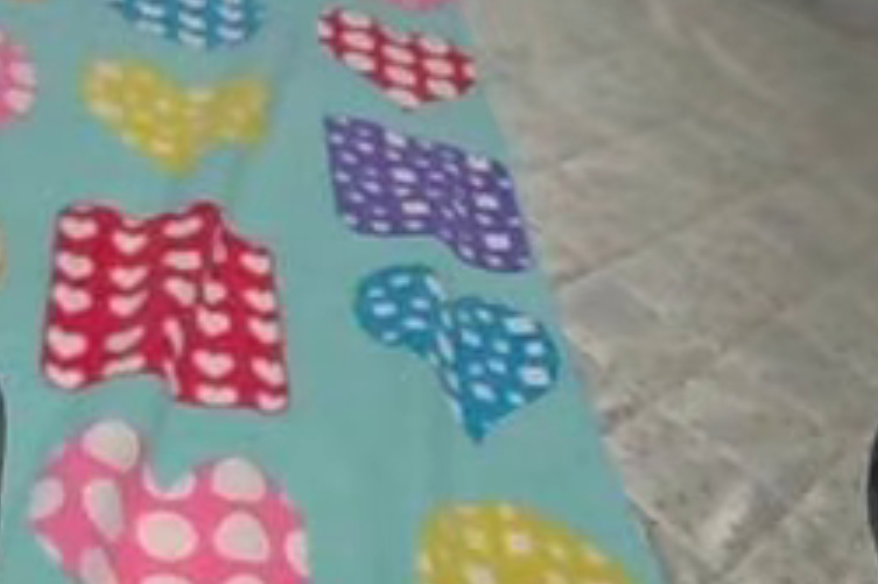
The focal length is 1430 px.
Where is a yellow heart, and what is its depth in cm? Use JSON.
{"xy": [169, 117], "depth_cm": 84.1}
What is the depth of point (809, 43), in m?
1.489
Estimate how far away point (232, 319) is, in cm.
71.3
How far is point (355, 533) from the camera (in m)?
0.626
